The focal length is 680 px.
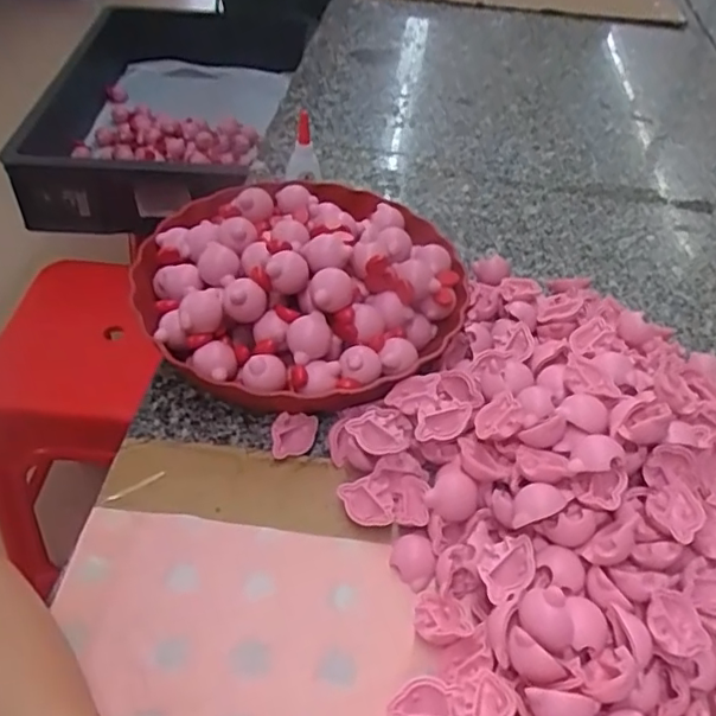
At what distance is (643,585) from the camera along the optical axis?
1.092 ft

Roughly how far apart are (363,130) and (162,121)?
19.07 inches

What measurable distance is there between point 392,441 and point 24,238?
0.781 m

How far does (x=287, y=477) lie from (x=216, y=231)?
181 millimetres

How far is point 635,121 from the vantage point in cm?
80.3

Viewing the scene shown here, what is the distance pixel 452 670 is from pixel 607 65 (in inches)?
31.51

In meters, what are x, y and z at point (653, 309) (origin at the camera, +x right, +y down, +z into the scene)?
(0.250, -0.041, 0.570)

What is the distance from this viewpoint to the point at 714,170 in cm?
73.1

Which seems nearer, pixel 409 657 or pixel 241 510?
pixel 409 657

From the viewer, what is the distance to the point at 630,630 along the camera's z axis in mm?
322

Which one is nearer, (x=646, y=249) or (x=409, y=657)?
(x=409, y=657)

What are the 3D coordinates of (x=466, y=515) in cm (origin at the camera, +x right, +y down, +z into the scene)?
(6.3, 9.1, 39.0)

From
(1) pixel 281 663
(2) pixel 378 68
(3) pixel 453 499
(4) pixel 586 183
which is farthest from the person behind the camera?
(2) pixel 378 68

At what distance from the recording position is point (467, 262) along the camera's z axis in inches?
23.29

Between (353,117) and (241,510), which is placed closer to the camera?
(241,510)

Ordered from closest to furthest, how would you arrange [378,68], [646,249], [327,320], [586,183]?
1. [327,320]
2. [646,249]
3. [586,183]
4. [378,68]

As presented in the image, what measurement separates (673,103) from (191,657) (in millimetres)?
840

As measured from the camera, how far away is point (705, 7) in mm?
1058

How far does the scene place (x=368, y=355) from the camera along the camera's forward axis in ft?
1.433

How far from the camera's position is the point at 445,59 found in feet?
2.773

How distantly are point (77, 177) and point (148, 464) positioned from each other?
1.972 ft

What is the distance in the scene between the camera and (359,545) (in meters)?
0.396

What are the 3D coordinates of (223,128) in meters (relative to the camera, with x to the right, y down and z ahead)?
(-0.221, -0.376, 1.108)
